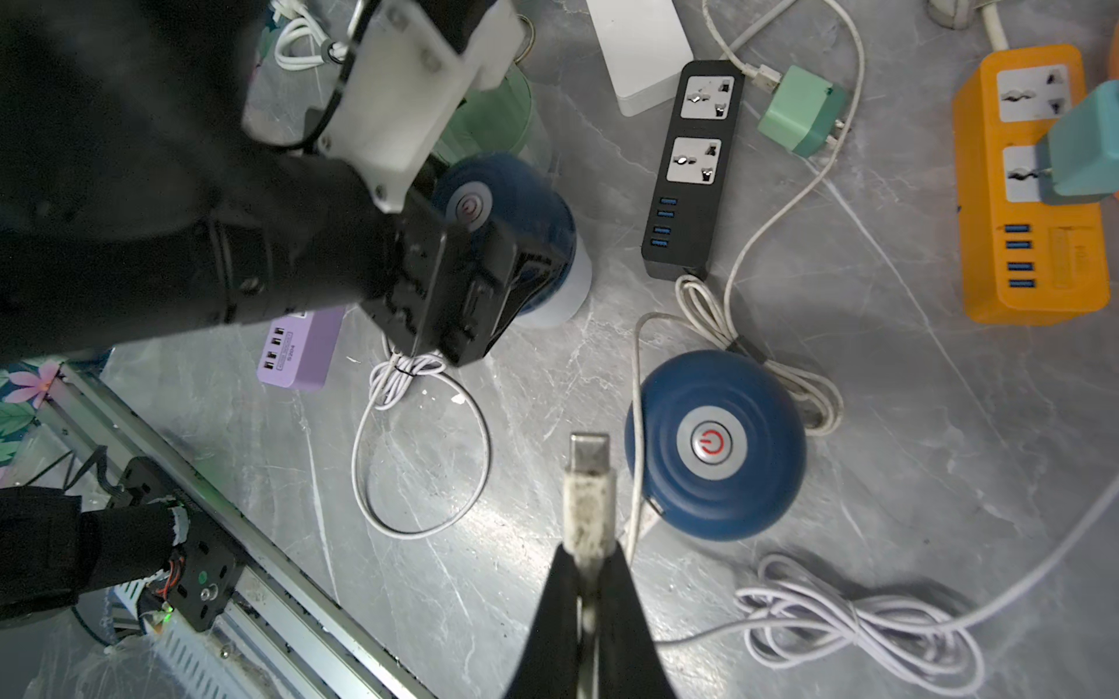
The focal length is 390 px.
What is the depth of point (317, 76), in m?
0.485
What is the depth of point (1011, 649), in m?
0.215
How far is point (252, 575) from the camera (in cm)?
36.5
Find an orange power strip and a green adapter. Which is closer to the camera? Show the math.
Orange power strip: at (1028, 182), depth: about 22.8 cm
Green adapter: at (798, 112), depth: about 27.3 cm
Compare the depths: 22.8 < 27.3
Closer to the camera: orange power strip
